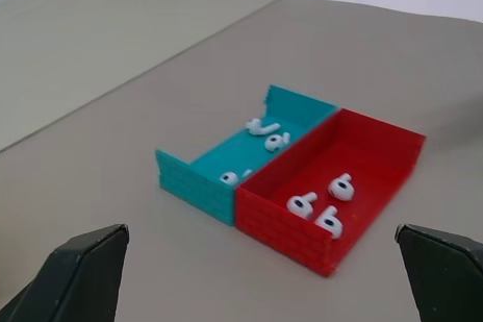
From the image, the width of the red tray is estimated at 3.1 in.
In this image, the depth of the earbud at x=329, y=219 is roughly 10.3 in.
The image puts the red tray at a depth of 13.5 in.
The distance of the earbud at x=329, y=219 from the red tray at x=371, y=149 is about 4.5 in.
